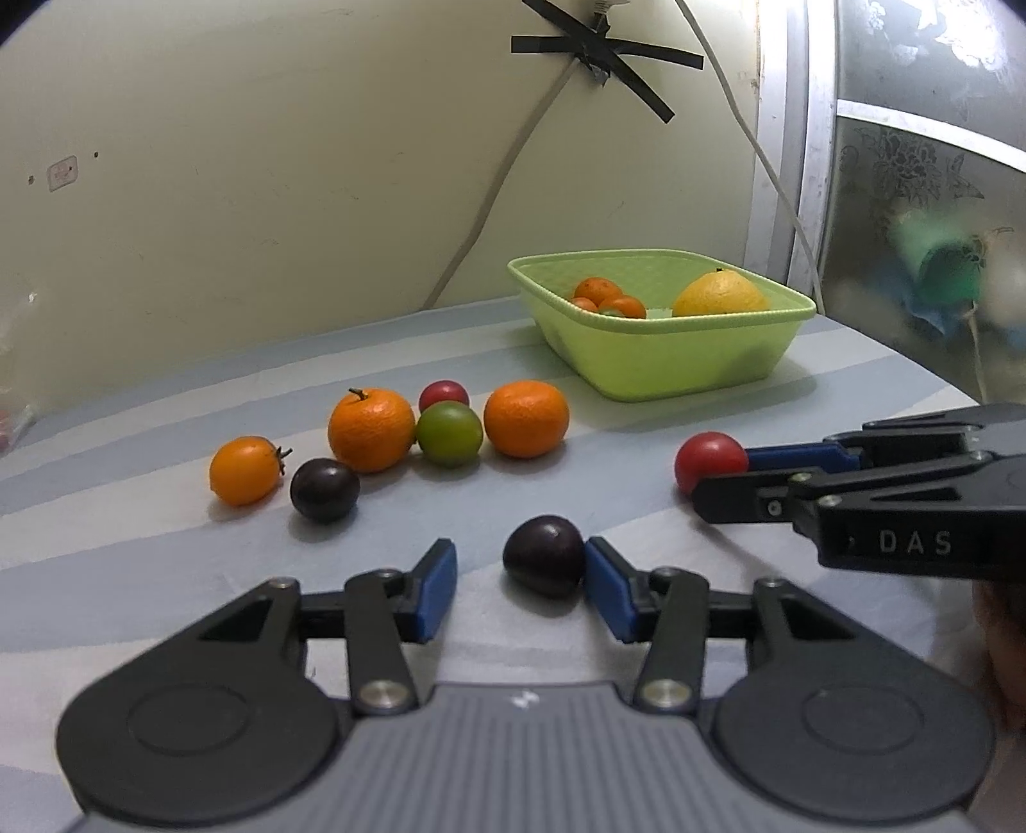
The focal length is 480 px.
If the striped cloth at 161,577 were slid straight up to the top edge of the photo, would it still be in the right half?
No.
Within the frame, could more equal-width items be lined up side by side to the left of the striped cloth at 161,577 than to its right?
No.
